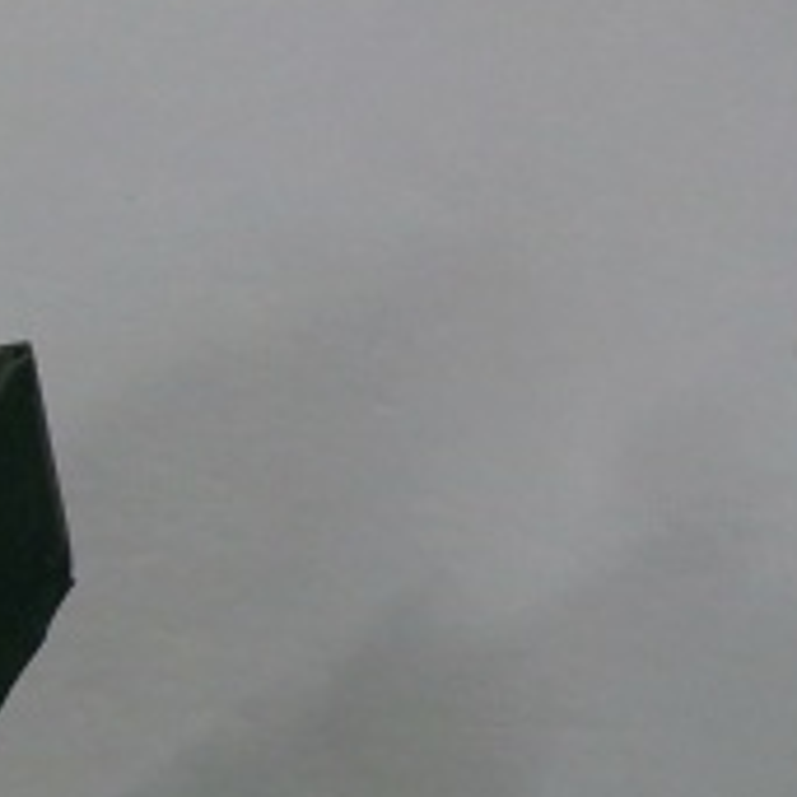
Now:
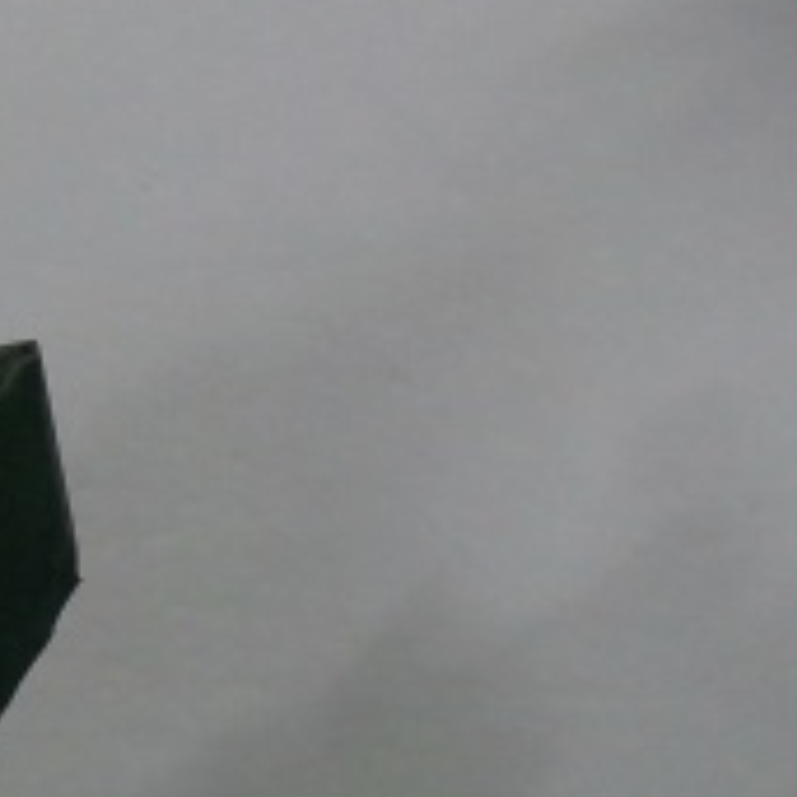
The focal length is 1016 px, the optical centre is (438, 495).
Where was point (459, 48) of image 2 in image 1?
[442, 67]
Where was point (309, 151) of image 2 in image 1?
[292, 167]
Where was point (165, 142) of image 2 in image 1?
[149, 154]
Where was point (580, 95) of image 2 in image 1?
[560, 117]
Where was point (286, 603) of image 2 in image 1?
[261, 620]
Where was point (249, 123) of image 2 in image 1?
[233, 137]
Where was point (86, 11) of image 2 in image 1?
[72, 19]
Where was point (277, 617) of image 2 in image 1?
[252, 634]
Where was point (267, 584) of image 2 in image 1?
[243, 601]
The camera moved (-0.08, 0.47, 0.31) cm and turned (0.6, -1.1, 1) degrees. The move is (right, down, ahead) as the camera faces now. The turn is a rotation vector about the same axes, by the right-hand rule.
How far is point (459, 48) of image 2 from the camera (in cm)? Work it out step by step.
Match in image 1: (442, 67)
Lens distortion: small
Corrected for the turn = (442, 67) rotated by (-0.6, 1.1, -1) degrees = (454, 79)
Parallax in y = 79 - 48 = 31 px
Pixels from centre = 79 - 495 = -416 px
Depth = (focal length * move down - pixels from centre * move ahead) / parallax = (1016 * 0.47 - (-416) * 0.31) / 31 = (477.52 - (-128.96)) / 31 = 606.48 / 31 = 19.6 cm
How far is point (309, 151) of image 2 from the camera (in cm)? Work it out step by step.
Match in image 1: (292, 167)
Lens distortion: small
Corrected for the turn = (292, 167) rotated by (-0.6, 1.1, -1) degrees = (307, 182)
Parallax in y = 182 - 151 = 31 px
Pixels from centre = 182 - 495 = -313 px
Depth = (focal length * move down - pixels from centre * move ahead) / parallax = (1016 * 0.47 - (-313) * 0.31) / 31 = (477.52 - (-97.03)) / 31 = 574.55 / 31 = 18.5 cm
